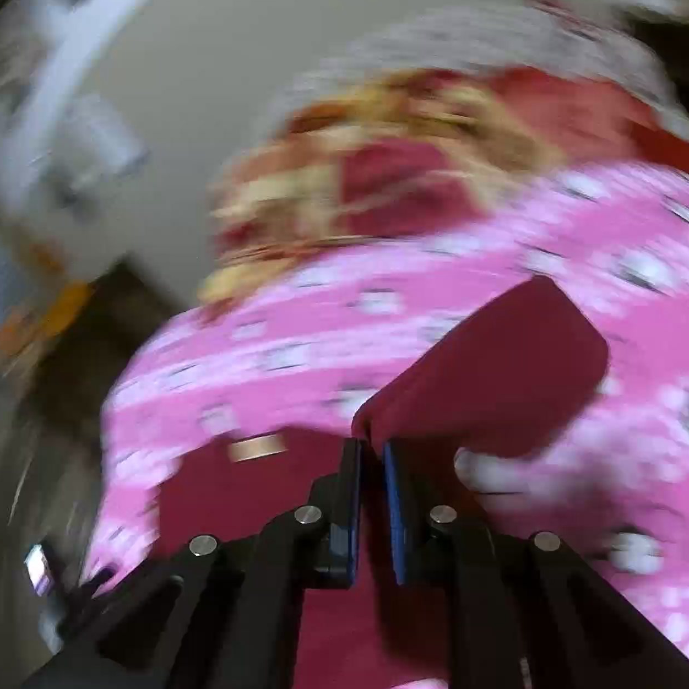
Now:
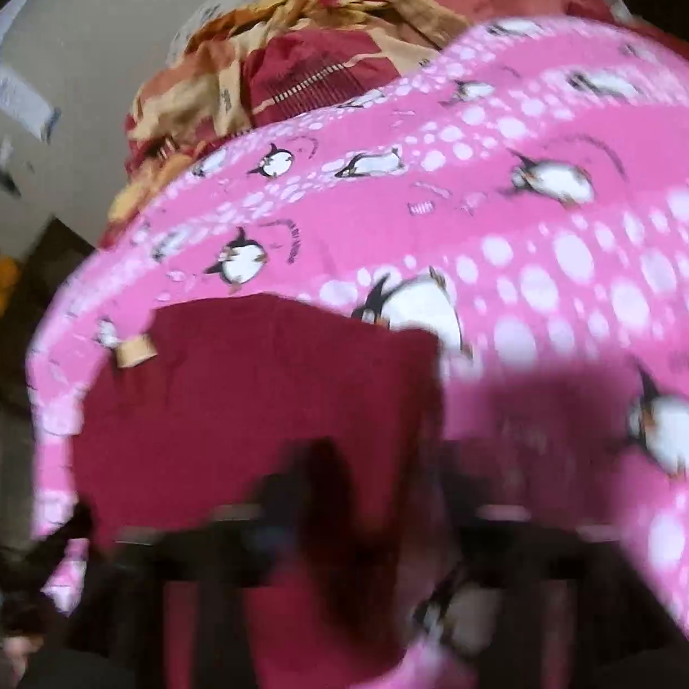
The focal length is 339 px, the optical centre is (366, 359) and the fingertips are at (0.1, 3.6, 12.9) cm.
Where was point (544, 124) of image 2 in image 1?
[592, 316]
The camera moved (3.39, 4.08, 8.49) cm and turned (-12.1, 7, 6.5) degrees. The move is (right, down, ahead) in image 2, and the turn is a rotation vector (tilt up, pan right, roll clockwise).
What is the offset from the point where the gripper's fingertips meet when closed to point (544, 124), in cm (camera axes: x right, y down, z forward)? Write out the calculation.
Match in image 1: (592, 316)
Lens distortion: too large to triangulate
Estimated depth ≈ 15.1 cm
Right of the camera ≈ 11.0 cm
Down from the camera ≈ -14.6 cm
Offset = (right, down, depth) − fingertips = (11.0, -14.6, 15.1) − (0.1, 3.6, 12.9) = (10.9, -18.2, 2.2) cm
Is that point where the fingertips would close? no
